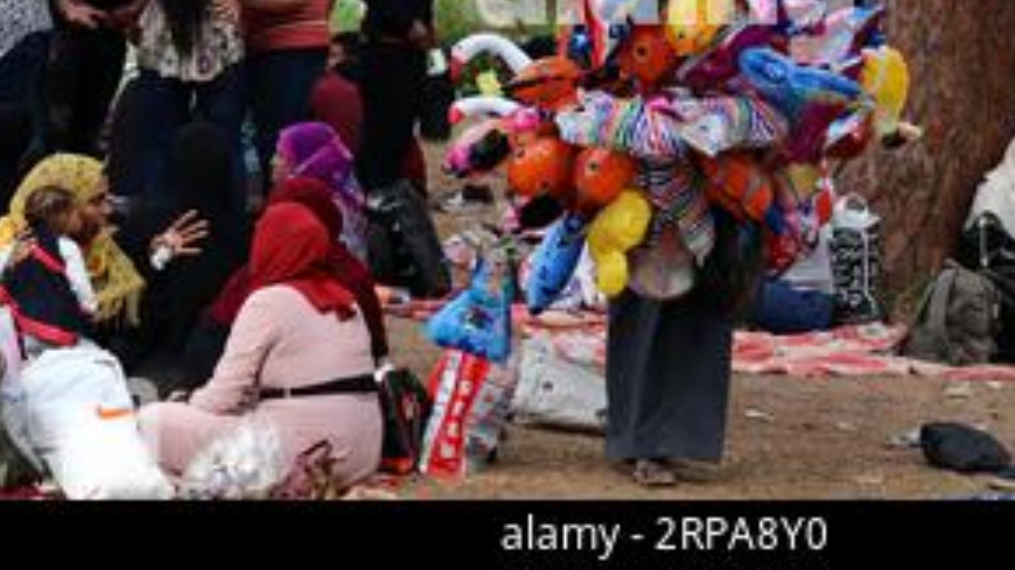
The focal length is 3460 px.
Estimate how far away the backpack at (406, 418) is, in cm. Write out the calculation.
Edge pixels: (400, 365), (408, 473)
Physical size ≈ 31.6 cm
Size in pixels = √((408 − 400)² + (473 − 365)²) = 108 px
Depth = focal length × physical size / size in pixels = 3460 × 31.6 / 108 = 1012.4 cm
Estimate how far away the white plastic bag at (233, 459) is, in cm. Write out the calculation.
Edge pixels: (180, 475), (288, 475)
Physical size ≈ 29.5 cm
Size in pixels = 288 − 180 = 108 px
Depth = focal length × physical size / size in pixels = 3460 × 29.5 / 108 = 945.1 cm
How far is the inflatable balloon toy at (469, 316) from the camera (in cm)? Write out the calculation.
Edge pixels: (484, 257), (484, 360)
Physical size ≈ 30.9 cm
Size in pixels = 360 − 257 = 103 px
Depth = focal length × physical size / size in pixels = 3460 × 30.9 / 103 = 1038.0 cm
